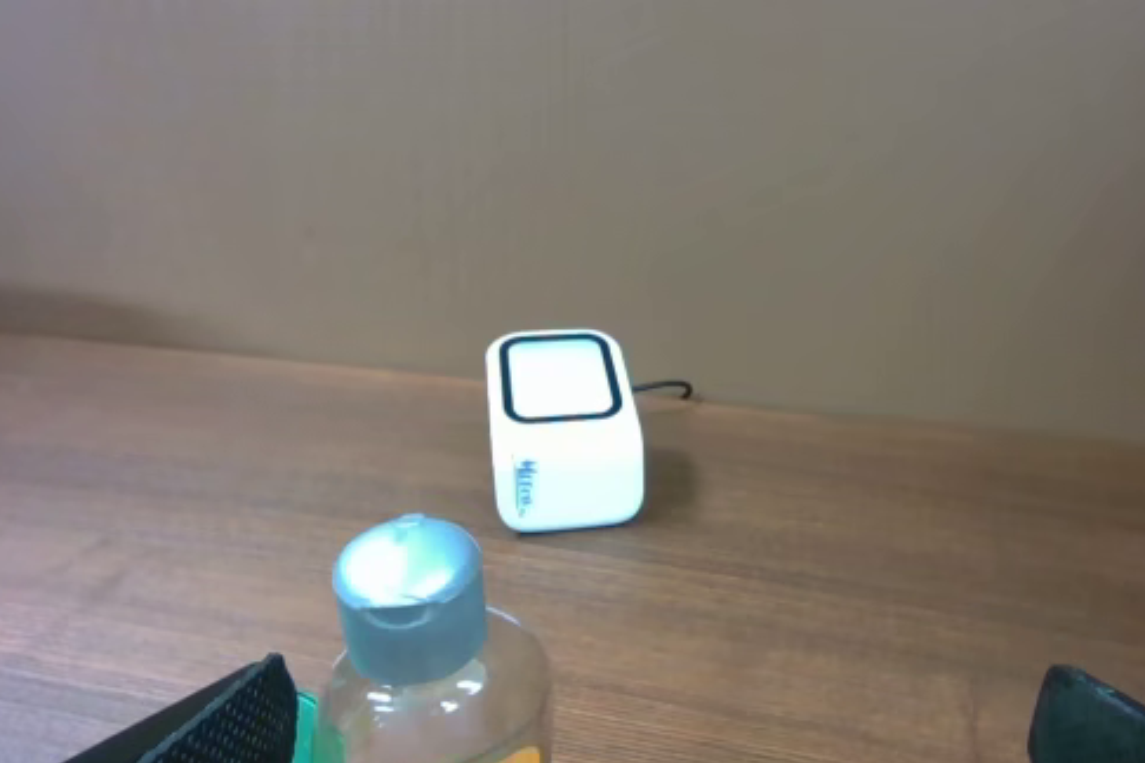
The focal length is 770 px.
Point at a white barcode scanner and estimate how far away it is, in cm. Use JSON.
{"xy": [564, 422], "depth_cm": 46.4}
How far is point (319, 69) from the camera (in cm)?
60.5
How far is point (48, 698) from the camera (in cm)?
33.8
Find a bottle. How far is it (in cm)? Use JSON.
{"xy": [432, 719], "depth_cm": 16.9}
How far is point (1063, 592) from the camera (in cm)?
42.6
